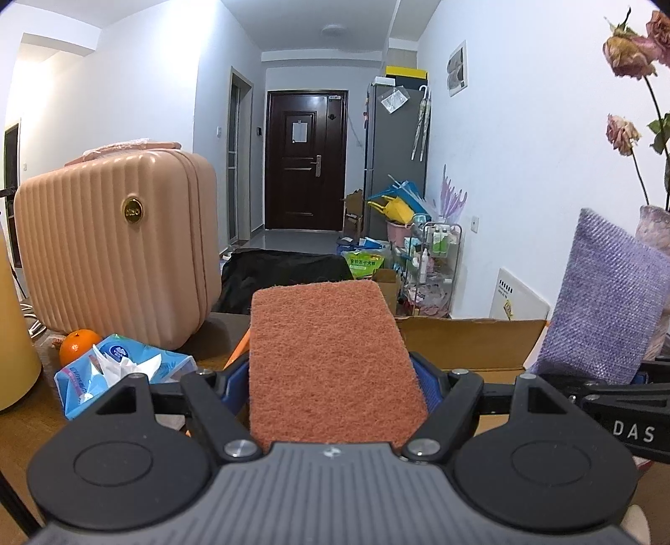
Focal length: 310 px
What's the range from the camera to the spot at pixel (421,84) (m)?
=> The spot at pixel (421,84) sits about 2.440 m away.
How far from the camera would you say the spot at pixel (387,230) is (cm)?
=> Its depth is about 271.1 cm.
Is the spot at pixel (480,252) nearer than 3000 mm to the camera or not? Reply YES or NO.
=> YES.
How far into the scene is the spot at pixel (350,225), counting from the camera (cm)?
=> Estimated at 415.5 cm.
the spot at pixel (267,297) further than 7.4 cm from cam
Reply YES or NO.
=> YES.
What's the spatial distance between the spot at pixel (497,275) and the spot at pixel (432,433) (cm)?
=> roughly 149.3 cm
